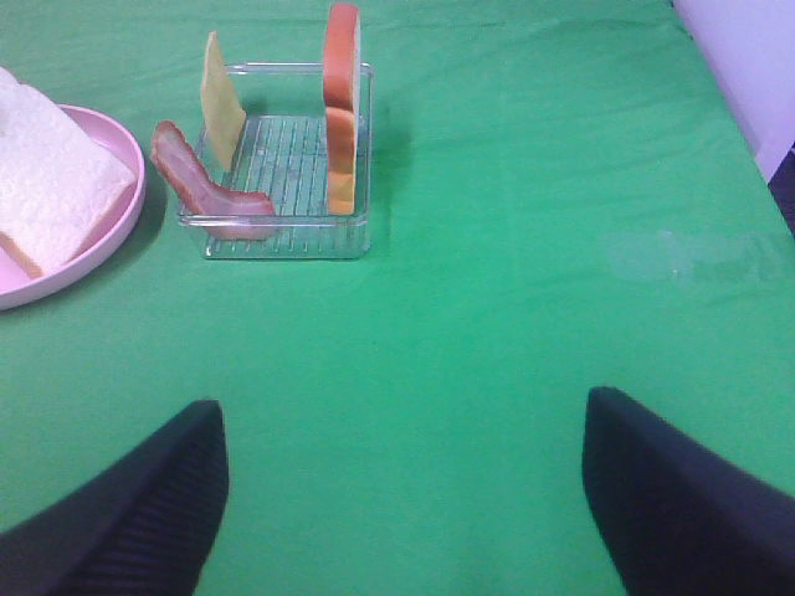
How far is the fingertip position from the bread slice located at (343, 31)? Use a full sentence. The gap between the jaw tips and the bread slice located at (343, 31) is about 34.9 centimetres.
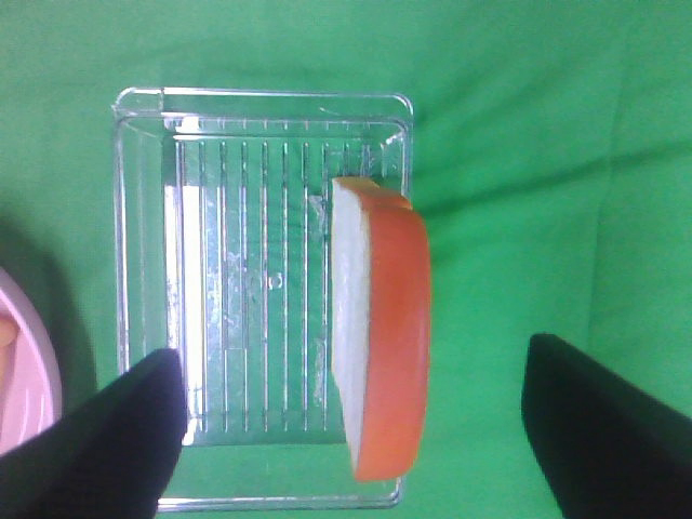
How far is the fingertip position from the bread slice located at (381, 253)? Use a full sentence. The gap between the jaw tips and the bread slice located at (381, 253) is about 5.1 centimetres.
